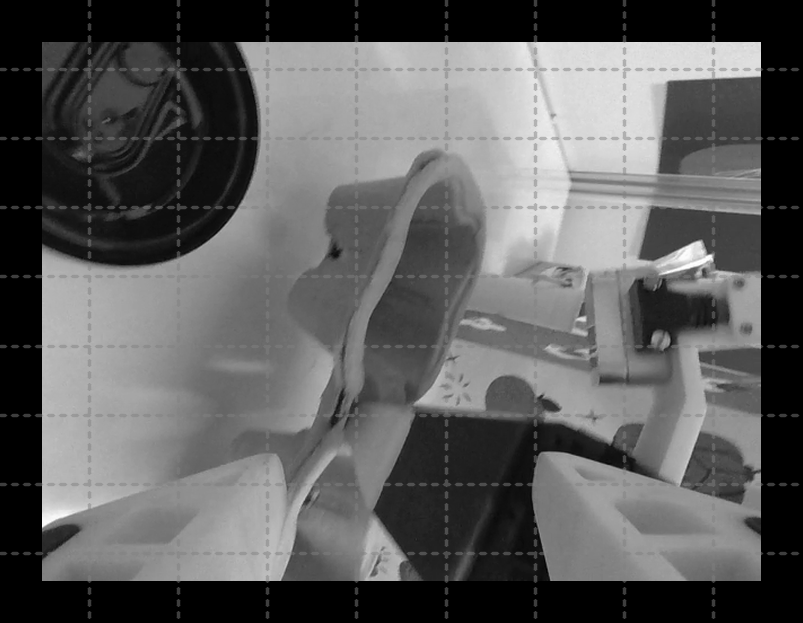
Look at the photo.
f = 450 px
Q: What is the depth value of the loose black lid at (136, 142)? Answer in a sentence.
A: I'd estimate 14.6 cm.
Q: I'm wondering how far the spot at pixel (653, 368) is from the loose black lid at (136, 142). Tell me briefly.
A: Looks like 18.5 cm.
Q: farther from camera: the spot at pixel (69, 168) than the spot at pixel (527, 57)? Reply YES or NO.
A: NO
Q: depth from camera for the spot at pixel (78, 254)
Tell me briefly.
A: 13.0 cm, roughly.
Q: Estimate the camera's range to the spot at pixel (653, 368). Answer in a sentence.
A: The spot at pixel (653, 368) sits about 14.1 cm away.
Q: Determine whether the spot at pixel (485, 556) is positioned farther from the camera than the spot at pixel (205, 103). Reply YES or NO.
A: NO
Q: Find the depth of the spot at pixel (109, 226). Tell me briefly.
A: Close to 14.0 cm.
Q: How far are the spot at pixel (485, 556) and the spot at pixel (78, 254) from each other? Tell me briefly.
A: Straight line: 15.0 cm.
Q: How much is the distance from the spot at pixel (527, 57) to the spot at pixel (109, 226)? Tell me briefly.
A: Looks like 46.3 cm.
